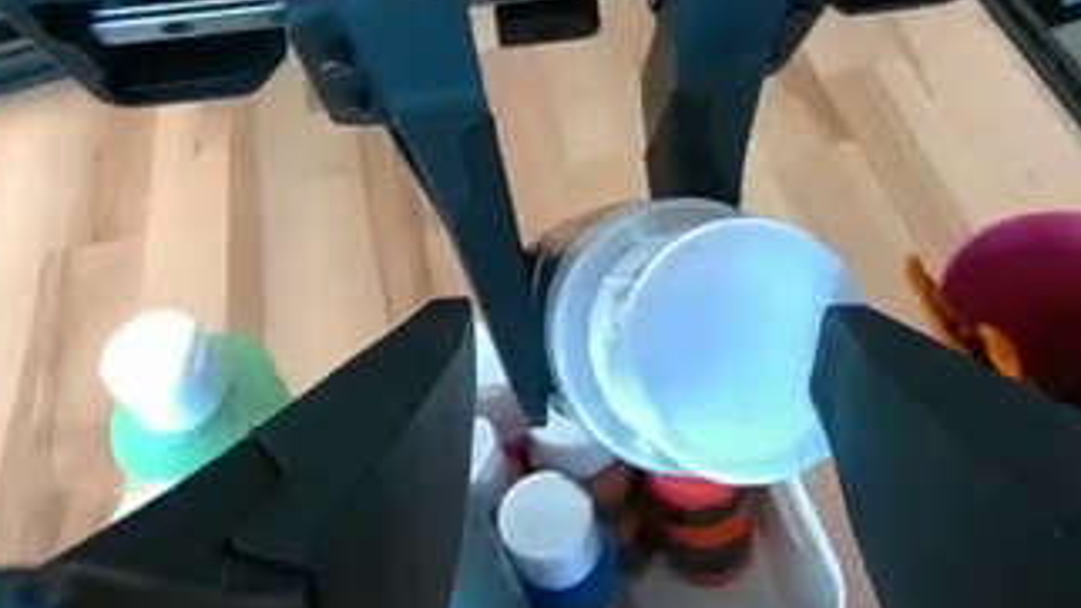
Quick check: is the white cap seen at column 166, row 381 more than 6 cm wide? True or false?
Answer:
false
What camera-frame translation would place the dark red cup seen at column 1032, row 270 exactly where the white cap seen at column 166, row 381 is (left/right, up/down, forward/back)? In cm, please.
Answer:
left by 24.1 cm, then down by 2.5 cm, then back by 3.6 cm
